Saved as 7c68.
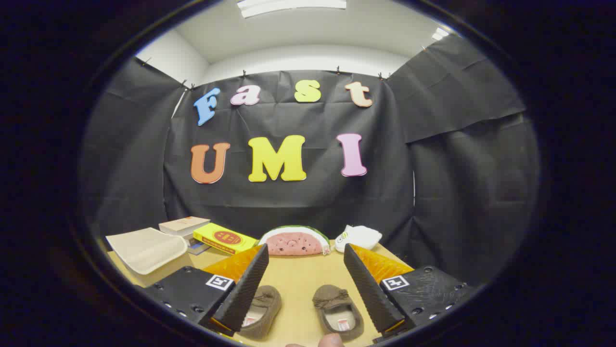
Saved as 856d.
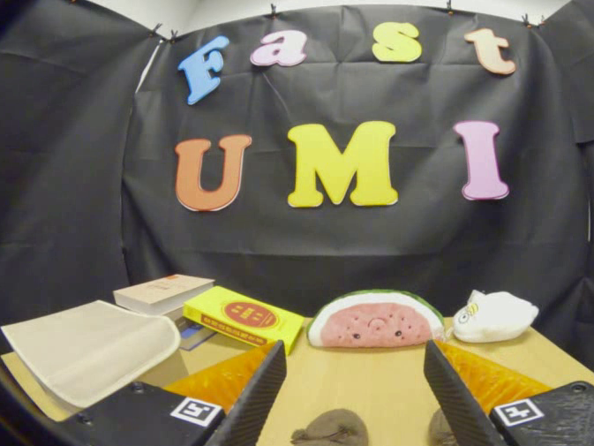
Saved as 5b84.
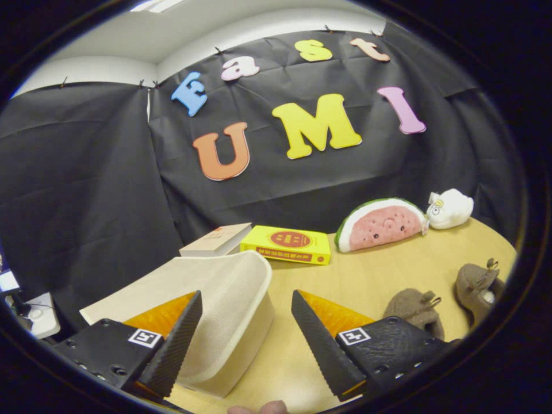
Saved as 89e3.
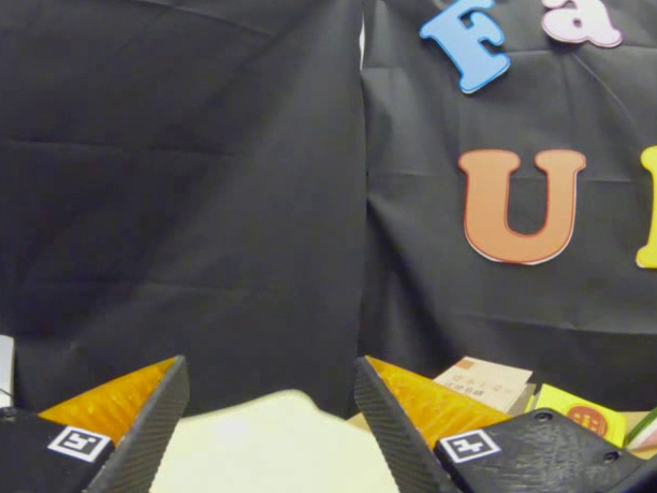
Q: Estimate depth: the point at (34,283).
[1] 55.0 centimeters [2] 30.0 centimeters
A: 1
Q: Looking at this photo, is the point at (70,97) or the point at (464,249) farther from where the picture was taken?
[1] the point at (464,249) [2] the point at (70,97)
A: 1
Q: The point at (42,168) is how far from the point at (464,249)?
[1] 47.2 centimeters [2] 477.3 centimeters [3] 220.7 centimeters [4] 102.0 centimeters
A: 4
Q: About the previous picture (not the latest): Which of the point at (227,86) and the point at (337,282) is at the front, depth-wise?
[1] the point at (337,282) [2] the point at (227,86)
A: 1
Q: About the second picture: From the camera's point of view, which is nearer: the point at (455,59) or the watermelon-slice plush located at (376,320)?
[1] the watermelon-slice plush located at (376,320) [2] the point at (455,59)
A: 1
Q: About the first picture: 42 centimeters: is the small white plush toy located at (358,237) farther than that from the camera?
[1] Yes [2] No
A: 1
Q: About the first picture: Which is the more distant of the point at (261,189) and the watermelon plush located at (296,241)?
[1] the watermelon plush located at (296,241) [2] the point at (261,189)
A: 2
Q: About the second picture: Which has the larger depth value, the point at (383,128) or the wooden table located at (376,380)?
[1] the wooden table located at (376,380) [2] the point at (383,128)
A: 2
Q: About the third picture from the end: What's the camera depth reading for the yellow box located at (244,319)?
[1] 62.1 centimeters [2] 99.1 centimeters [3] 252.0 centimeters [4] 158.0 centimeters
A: 1
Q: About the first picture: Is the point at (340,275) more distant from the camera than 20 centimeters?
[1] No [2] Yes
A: 2
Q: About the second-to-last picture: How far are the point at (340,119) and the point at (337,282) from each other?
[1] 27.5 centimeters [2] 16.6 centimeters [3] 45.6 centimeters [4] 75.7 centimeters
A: 4
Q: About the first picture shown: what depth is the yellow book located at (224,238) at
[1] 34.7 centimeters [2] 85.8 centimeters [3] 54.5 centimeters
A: 3
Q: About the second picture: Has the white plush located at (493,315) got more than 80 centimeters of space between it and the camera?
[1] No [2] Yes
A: 1
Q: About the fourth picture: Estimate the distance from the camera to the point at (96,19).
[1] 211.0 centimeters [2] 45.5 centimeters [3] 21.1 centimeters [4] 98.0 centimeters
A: 2
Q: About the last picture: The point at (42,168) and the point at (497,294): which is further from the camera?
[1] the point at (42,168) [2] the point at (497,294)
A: 2
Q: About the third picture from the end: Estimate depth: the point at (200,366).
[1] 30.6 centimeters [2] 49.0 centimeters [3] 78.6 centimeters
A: 2
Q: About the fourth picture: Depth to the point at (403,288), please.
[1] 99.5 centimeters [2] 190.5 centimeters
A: 1
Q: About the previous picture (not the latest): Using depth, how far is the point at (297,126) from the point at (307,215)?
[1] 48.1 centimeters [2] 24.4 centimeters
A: 1
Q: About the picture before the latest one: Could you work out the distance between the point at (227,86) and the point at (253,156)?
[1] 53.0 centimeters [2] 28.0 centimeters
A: 1
